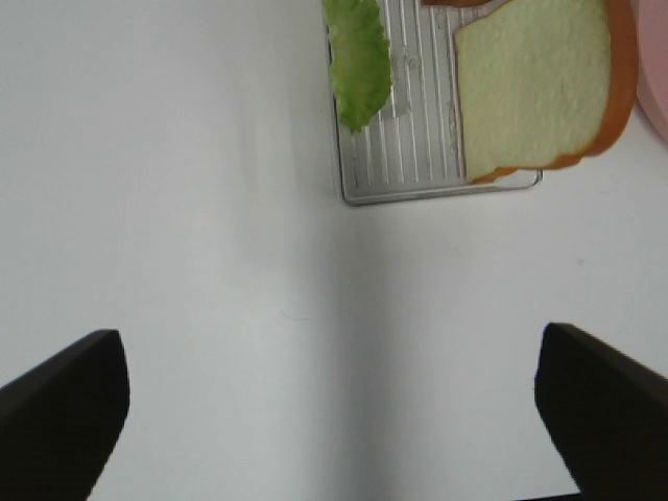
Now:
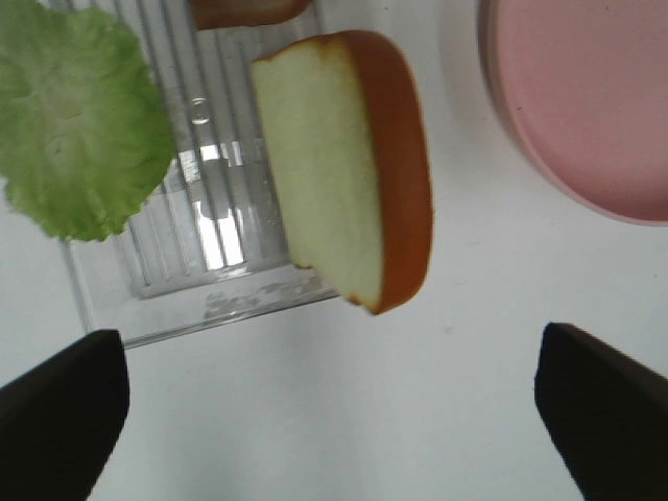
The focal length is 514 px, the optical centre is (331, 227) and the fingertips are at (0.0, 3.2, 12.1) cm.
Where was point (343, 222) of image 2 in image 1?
[563, 98]
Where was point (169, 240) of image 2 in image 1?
[376, 156]
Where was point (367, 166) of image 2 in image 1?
[600, 37]
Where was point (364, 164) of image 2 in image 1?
[596, 37]
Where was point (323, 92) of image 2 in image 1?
[552, 10]
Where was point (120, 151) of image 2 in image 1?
[360, 81]
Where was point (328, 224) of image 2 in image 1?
[539, 112]
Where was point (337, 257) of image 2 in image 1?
[547, 133]
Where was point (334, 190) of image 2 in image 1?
[551, 79]
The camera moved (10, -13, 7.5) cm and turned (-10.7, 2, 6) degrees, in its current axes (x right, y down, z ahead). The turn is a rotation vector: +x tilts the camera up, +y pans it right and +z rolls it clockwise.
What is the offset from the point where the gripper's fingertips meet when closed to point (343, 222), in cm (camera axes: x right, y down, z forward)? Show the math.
Match in image 1: (563, 98)
Lens distortion: small
With the camera's turn undone = (563, 98) rotated by (10.7, -2, -6) degrees = (537, -32)
Shift in y = -32 - 222 = -254 px
Pixels from centre = -32 - 227 = -259 px
Depth = (focal length · move down - pixels from centre · move ahead) / shift = (514 · (-13) - (-259) · 7.5) / (-254) = (-6682 - (-1942.5)) / (-254) = -4739.5 / (-254) = 18.7 cm
Right of the camera = (x - centre x) · depth / focal length = (343 - 331) · 18.7 / 514 = 0.4 cm
Down from the camera = (y - centre y) · depth / focal length = (222 - 227) · 18.7 / 514 = -0.2 cm
Offset = (right, down, depth) - fingertips = (0.4, -0.2, 18.7) - (0.0, 3.2, 12.1) = (0.4, -3.4, 6.6) cm
Between the fingers? no
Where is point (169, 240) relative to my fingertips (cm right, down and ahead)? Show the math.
Match in image 1: (376, 156)
Lens distortion: small
With the camera's turn undone = (376, 156) rotated by (10.7, -2, -6) degrees = (346, 51)
Shift in y = 51 - 240 = -189 px
Pixels from centre = 51 - 227 = -176 px
Depth = (focal length · move down - pixels from centre · move ahead) / shift = (514 · (-13) - (-176) · 7.5) / (-189) = (-6682 - (-1320)) / (-189) = -5362 / (-189) = 28.4 cm
Right of the camera = (x - centre x) · depth / focal length = (169 - 331) · 28.4 / 514 = -9.0 cm
Down from the camera = (y - centre y) · depth / focal length = (240 - 227) · 28.4 / 514 = 0.7 cm
Offset = (right, down, depth) - fingertips = (-9.0, 0.7, 28.4) - (0.0, 3.2, 12.1) = (-9.0, -2.5, 16.3) cm
Between the fingers? no
